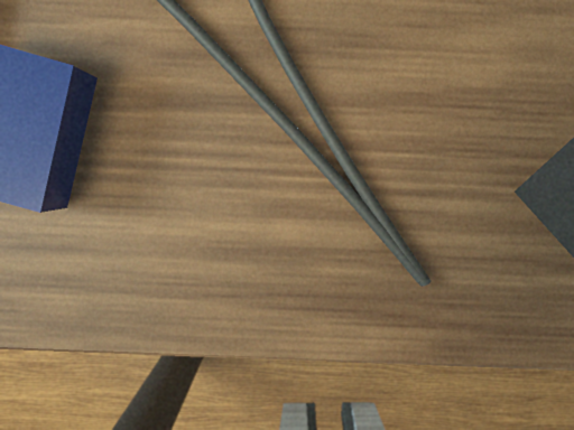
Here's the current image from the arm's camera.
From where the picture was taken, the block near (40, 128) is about 15.9 centimeters away.
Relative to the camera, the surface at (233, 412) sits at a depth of 105.3 centimeters.
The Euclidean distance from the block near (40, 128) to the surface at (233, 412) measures 104.1 centimeters.
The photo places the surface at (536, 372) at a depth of 104.6 centimeters.
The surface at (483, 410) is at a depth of 105.6 centimeters.
